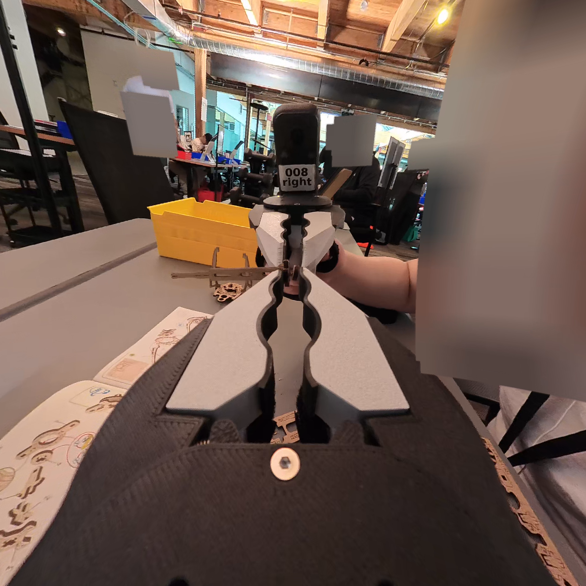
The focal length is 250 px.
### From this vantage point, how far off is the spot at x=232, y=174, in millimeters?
4968 mm

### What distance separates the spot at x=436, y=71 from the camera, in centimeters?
485.1 cm

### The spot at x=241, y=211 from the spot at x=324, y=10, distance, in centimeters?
511.3 cm

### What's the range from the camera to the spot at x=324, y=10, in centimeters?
372.5 cm

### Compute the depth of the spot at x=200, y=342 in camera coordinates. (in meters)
0.085 m

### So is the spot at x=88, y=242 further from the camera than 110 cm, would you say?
no

